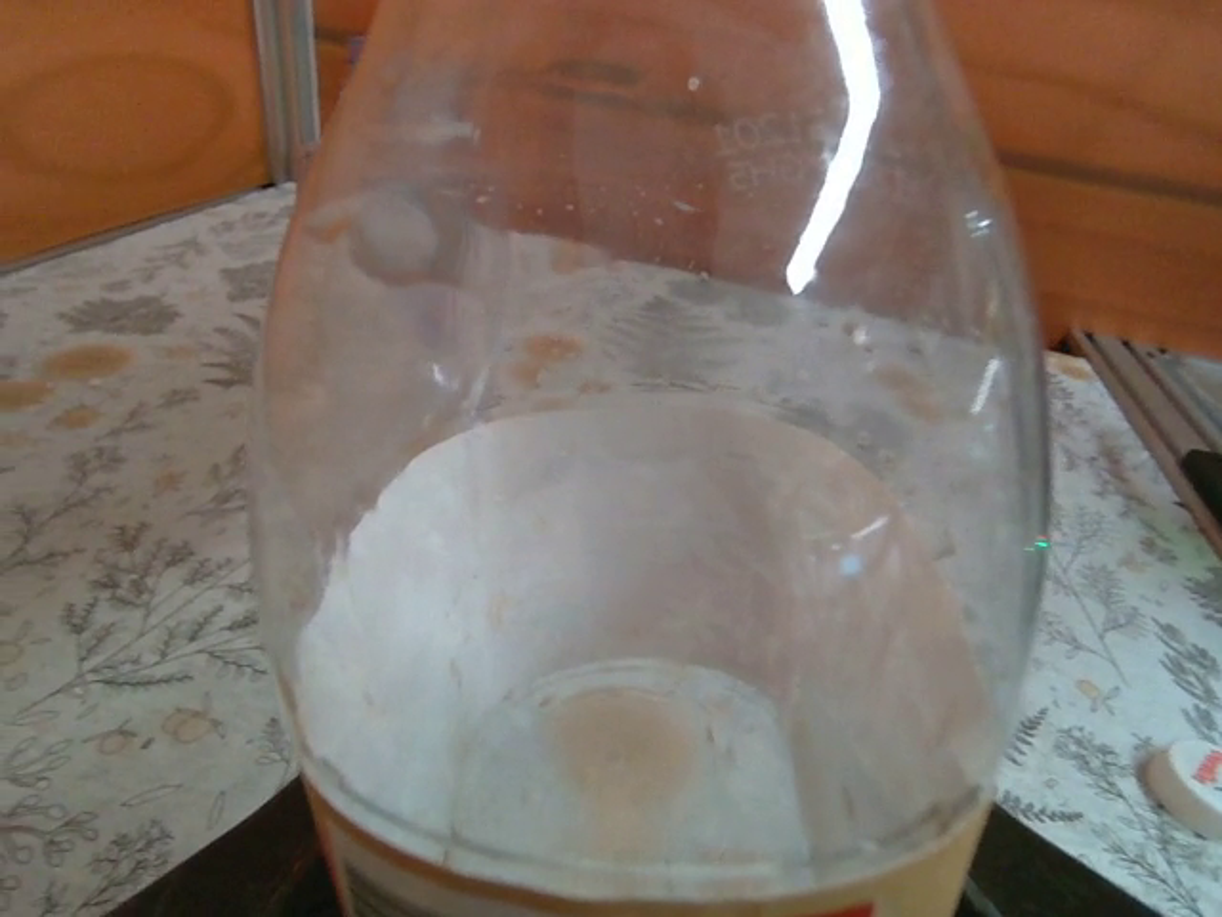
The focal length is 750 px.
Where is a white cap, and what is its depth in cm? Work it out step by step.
Position in the image: (1186, 772)
Opposite edges: (1183, 742), (1183, 824)
Size in pixels = 824 - 742 = 82 px
Actual size ≈ 2.7 cm
Distance = focal length · actual size / size in pixels = 750 · 2.7 / 82 = 24.7 cm
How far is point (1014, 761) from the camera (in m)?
0.25
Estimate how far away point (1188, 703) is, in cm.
28.6
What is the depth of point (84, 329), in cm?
41.0
